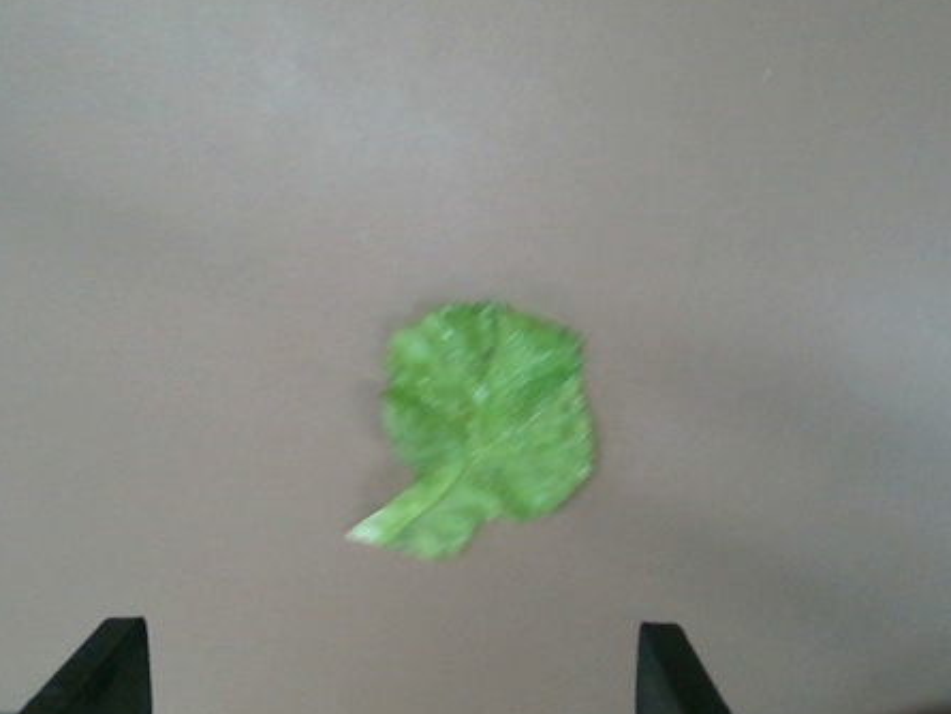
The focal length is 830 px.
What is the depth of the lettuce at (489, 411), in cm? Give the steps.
Physical span ≈ 14.4 cm
Opposite edges: (461, 551), (510, 308)
Apparent span = √((510 - 461)² + (551 - 308)²) = 248 px
Depth = focal length × physical span / apparent span = 830 × 14.4 / 248 = 48.2 cm
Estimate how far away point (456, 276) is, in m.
0.46
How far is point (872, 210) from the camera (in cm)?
42.2
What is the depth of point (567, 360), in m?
0.45
